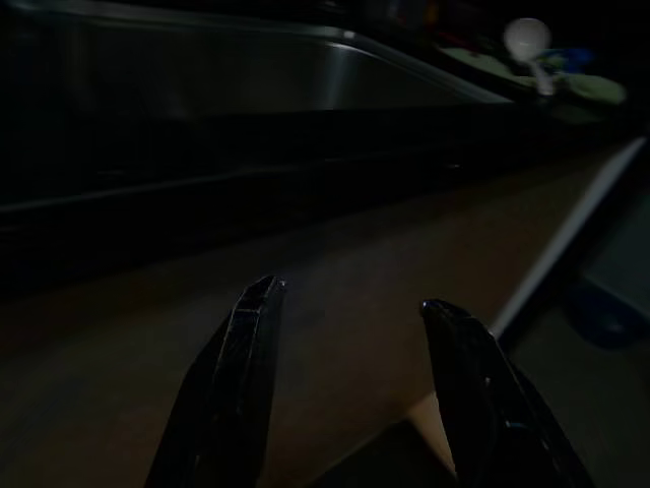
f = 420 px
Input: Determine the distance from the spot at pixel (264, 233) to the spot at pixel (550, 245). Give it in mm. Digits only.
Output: 715
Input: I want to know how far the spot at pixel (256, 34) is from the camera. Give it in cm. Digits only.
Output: 63.7
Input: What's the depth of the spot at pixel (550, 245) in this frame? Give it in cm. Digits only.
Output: 79.6
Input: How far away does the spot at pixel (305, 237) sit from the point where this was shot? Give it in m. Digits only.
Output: 0.290
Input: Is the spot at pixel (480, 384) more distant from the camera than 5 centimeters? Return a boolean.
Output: true
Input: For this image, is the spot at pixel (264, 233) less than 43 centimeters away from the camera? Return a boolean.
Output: true
